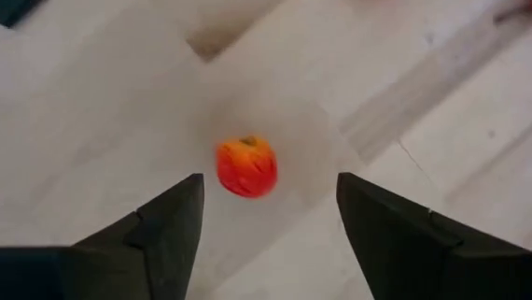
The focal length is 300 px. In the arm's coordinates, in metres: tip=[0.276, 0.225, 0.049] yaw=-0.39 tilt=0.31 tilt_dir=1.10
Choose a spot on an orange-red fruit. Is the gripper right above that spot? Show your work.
Orange-red fruit: pixel (246, 165)
Going straight down, the gripper lands at: (263, 171)
Error right in the picture ≈ -0.007 m
Error up in the picture ≈ 0.002 m
Picture right, in the arm's axes = (cos(yaw), sin(yaw)) = (cos(-0.39), sin(-0.39)) = (0.925, -0.380)
Picture up, in the arm's axes = (-sin(yaw), cos(yaw)) = (0.380, 0.925)
Move = error right * picture right + error up * picture up = -0.007 * (0.925, -0.380) + 0.002 * (0.380, 0.925) = (-0.006, 0.005) m
New position = tip + move = (0.276, 0.225) + (-0.006, 0.005) = (0.270, 0.230) m
Distance to move = sqrt((-0.006)^2 + 0.005^2) = 0.008 m
Lined up (within 0.02 m)? 0.008 < 0.02, so yes
